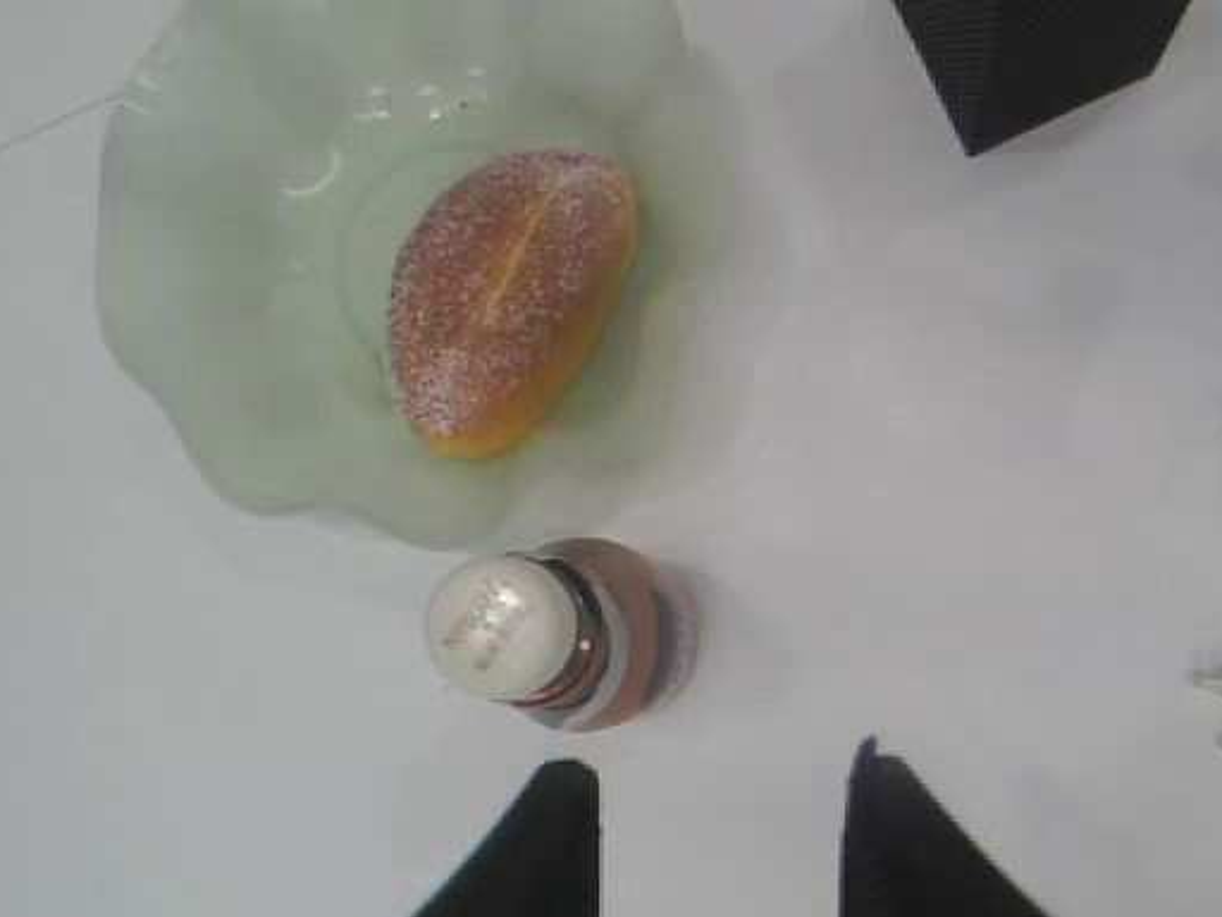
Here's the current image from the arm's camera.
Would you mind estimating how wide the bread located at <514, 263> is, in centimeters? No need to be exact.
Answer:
7
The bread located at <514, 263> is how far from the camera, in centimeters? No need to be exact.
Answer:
37
